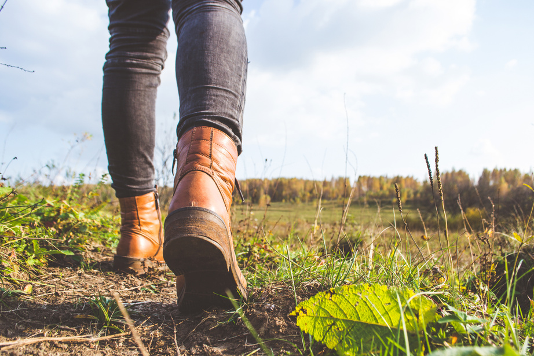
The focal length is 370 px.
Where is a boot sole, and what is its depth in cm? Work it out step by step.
Location: (201, 259)
Edges: (183, 208), (218, 305)
Size in the image = √((218 - 183)² + (305 - 208)²) = 103 px
True size ≈ 13.2 cm
Depth = focal length · true size / size in the image = 370 · 13.2 / 103 = 47.4 cm
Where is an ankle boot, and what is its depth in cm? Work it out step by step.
Location: (203, 220)
Edges: (203, 127), (203, 307)
Size in the image = 307 - 127 = 180 px
True size ≈ 24.2 cm
Depth = focal length · true size / size in the image = 370 · 24.2 / 180 = 49.7 cm
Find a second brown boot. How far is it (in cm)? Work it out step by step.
Location: (139, 235)
Edges: (136, 274), (143, 194)
Size in the image = √((143 - 136)² + (274 - 194)²) = 80 px
True size ≈ 16.9 cm
Depth = focal length · true size / size in the image = 370 · 16.9 / 80 = 78.2 cm
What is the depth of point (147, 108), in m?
0.732
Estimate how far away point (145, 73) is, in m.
0.732
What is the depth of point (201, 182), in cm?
50.7
